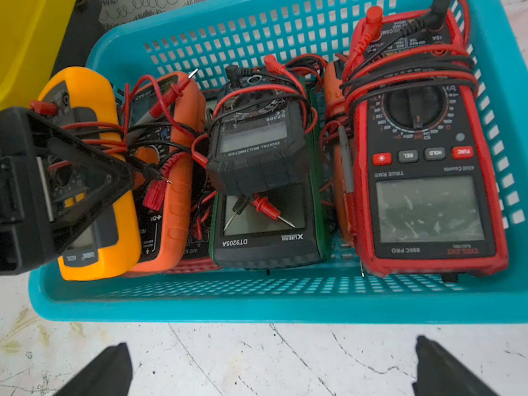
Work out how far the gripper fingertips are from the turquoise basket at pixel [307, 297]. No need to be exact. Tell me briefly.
85mm in a straight line.
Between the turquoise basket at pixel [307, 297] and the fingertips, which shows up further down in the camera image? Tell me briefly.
In the camera image, the fingertips appear further down.
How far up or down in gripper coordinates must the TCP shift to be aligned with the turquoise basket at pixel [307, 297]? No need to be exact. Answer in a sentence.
Go 44mm down.
